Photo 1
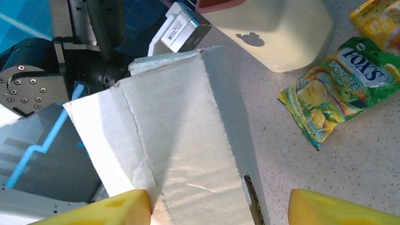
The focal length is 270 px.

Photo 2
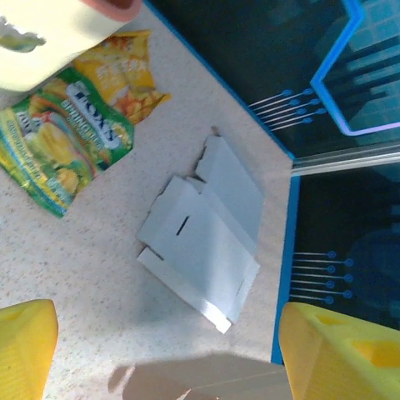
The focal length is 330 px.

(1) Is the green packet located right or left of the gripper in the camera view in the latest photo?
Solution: left
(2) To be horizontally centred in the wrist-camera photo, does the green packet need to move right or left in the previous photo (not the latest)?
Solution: left
